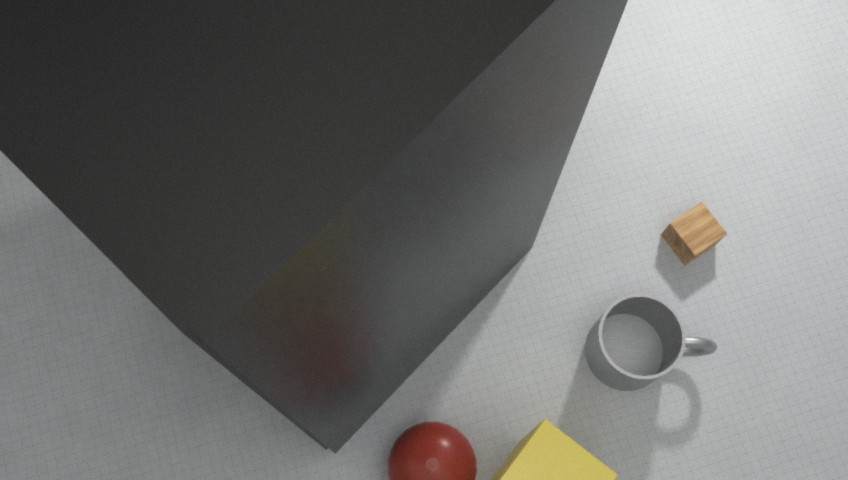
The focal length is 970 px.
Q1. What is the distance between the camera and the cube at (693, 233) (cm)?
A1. 93.3 cm from the camera.

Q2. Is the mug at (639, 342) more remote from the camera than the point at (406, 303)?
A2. Yes

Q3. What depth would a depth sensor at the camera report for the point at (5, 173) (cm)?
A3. 99.2 cm from the camera.

